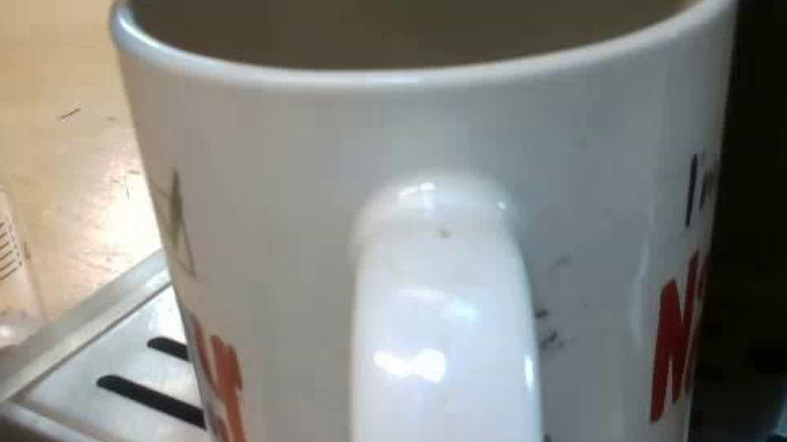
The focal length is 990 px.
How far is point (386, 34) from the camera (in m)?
0.173
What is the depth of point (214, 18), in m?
0.156
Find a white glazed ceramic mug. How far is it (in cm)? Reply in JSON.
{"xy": [473, 101], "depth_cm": 10.4}
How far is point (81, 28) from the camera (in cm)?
56.9
